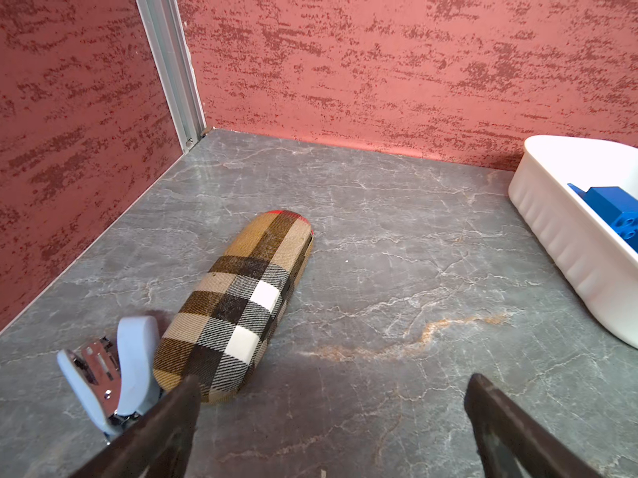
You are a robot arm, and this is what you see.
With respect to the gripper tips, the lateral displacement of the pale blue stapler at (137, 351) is eleven centimetres to the left.
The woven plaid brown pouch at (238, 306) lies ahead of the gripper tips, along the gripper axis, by eight centimetres.
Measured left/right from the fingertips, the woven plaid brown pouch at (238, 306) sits six centimetres to the left.
